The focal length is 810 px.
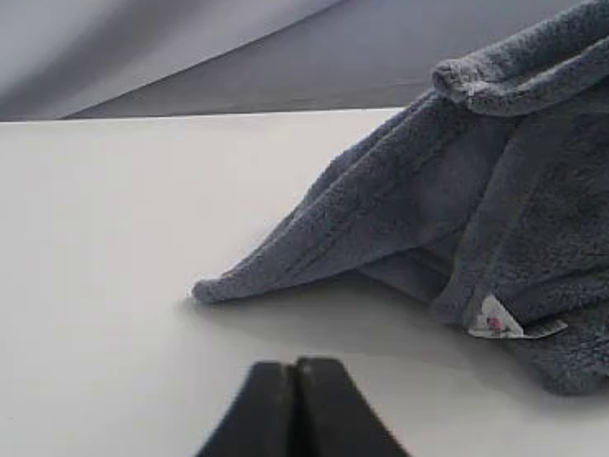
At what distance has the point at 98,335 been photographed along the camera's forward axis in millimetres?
444

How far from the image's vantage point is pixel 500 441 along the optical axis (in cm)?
36.7

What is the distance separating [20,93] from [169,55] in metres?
0.211

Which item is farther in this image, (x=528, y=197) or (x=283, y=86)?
(x=283, y=86)

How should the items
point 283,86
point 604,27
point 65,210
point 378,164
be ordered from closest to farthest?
1. point 604,27
2. point 378,164
3. point 65,210
4. point 283,86

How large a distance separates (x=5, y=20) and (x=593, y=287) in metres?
0.909

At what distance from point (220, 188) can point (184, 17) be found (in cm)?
55.7

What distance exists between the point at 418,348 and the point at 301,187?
0.622ft

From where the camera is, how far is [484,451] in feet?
1.188

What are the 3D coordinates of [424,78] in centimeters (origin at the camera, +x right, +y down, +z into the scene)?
(16.8, -20.9, 113.8)

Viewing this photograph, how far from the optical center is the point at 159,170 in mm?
611

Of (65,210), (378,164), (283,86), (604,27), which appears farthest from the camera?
(283,86)

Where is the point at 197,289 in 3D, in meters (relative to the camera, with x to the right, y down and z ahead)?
(-0.060, 0.034, 0.454)

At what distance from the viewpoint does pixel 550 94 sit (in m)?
0.347

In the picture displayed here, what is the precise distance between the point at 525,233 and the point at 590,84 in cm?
8.0

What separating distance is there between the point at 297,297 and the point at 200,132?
0.246 m

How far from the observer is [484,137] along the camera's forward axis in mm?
404

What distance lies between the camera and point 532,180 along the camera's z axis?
38.2 centimetres

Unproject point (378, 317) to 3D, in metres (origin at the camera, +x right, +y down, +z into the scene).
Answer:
(0.041, 0.049, 0.447)

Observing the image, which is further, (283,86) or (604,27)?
(283,86)

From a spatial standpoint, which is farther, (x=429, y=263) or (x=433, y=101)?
(x=429, y=263)

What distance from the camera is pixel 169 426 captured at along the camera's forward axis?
0.382m

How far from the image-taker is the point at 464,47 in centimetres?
111.7
